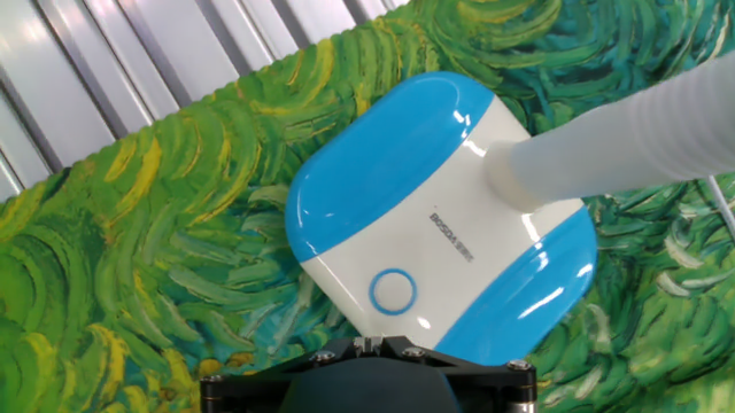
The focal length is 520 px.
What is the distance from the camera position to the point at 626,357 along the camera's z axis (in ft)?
1.122

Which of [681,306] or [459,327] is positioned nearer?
[459,327]

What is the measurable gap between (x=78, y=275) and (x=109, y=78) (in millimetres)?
113

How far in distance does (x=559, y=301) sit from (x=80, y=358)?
274 millimetres

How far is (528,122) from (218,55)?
20.0 cm

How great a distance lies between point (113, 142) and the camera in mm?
295

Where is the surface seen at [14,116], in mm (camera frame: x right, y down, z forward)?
(-198, -54, 287)

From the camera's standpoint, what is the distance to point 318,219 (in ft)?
0.944

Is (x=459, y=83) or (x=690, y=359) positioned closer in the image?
(x=459, y=83)

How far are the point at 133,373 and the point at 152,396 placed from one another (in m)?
0.016

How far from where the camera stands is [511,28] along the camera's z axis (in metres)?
0.343

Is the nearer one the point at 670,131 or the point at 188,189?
the point at 670,131

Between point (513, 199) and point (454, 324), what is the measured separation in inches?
3.09

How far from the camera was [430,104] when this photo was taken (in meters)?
0.303

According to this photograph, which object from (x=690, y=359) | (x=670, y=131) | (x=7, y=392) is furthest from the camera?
(x=690, y=359)

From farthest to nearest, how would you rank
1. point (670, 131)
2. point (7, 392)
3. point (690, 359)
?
1. point (690, 359)
2. point (7, 392)
3. point (670, 131)

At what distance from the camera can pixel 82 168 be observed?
290mm

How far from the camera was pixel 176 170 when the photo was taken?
0.299m

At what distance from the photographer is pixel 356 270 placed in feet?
0.942

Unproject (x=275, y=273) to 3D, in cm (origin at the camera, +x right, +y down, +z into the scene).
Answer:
(-5.7, 3.5, 30.5)

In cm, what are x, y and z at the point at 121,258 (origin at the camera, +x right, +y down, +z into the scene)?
(-14.0, 2.5, 29.1)

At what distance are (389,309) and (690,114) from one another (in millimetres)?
175

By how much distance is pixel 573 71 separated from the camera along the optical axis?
0.349 metres
